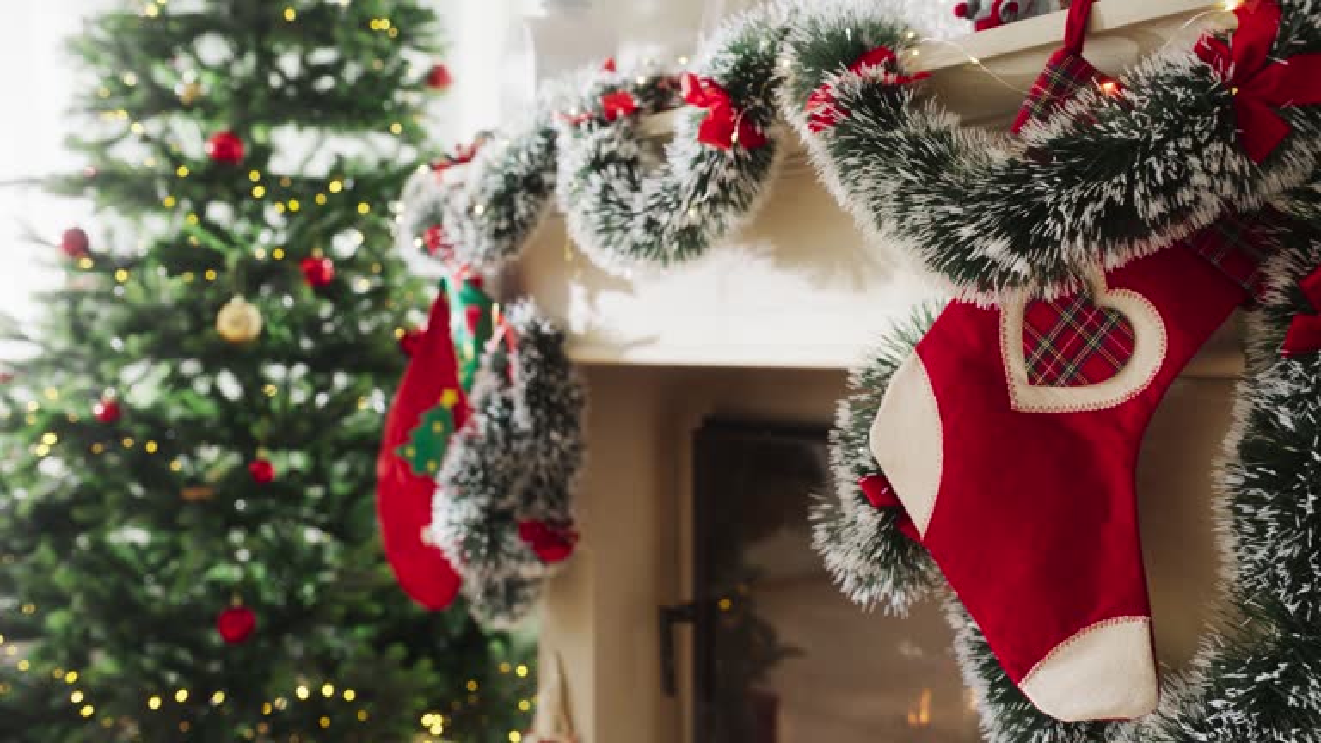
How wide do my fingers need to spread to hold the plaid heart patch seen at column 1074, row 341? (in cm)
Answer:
approx. 7.8 cm
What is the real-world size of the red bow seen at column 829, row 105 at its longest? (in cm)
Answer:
approx. 8.0 cm
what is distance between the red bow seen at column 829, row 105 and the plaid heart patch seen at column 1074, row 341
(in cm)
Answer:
approx. 24.6 cm
